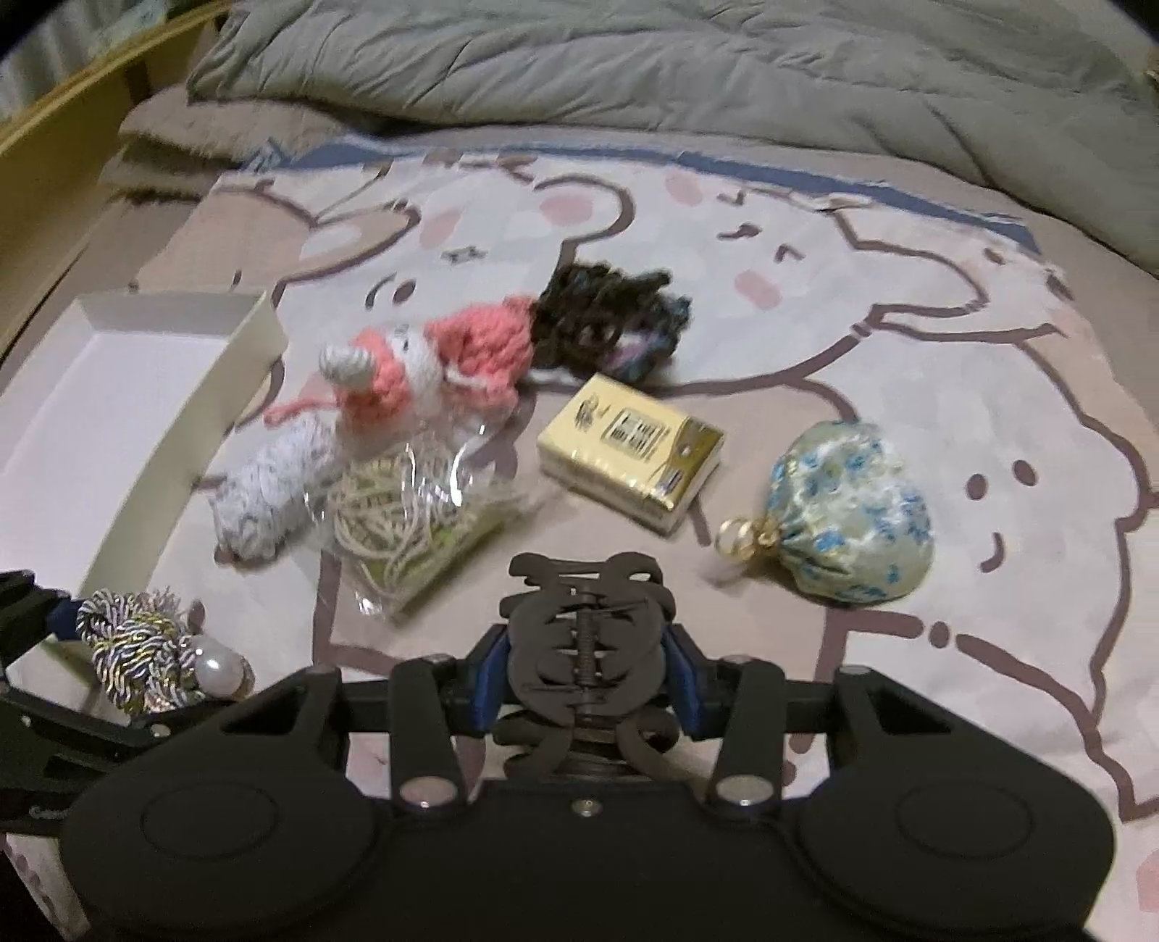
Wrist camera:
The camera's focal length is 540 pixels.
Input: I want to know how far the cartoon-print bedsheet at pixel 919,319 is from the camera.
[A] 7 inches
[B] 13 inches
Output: [B]
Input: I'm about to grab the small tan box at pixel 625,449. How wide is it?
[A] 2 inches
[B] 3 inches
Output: [B]
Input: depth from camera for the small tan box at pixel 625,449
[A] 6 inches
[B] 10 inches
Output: [B]
